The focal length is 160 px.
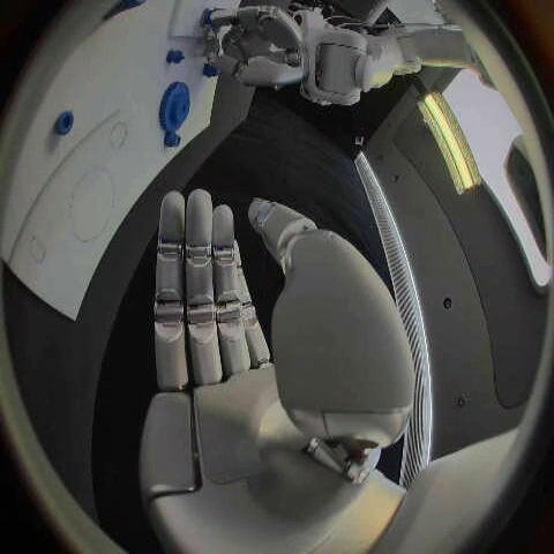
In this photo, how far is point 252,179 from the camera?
948 millimetres

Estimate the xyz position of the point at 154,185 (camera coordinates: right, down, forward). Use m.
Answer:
(-0.200, -0.125, 0.205)

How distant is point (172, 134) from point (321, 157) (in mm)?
1883

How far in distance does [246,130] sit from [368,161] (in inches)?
83.91

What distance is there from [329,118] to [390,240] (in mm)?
1985

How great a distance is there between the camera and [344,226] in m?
1.248

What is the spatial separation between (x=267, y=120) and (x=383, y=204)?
1.614 metres

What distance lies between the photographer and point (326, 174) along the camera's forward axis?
57.84 inches

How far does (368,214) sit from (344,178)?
467 mm

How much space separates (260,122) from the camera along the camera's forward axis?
1313 mm

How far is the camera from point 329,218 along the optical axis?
46.28 inches

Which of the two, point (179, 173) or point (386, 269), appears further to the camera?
point (386, 269)

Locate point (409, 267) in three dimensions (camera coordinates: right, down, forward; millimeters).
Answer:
(1322, -75, 1168)

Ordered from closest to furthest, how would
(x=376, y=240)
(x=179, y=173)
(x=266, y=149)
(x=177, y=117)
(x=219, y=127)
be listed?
(x=177, y=117)
(x=179, y=173)
(x=219, y=127)
(x=266, y=149)
(x=376, y=240)

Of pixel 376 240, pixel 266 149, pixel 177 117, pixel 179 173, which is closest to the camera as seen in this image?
pixel 177 117

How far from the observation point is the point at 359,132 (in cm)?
208.5

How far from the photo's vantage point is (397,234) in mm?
1352

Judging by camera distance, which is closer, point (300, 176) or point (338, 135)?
point (300, 176)

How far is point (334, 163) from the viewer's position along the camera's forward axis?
173.2 centimetres

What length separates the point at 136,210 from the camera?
181 millimetres

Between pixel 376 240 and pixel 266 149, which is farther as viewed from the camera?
pixel 376 240

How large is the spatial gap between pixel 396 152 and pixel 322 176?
133.0cm

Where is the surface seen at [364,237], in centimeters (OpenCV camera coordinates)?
(90.2, -31.2, 136.4)
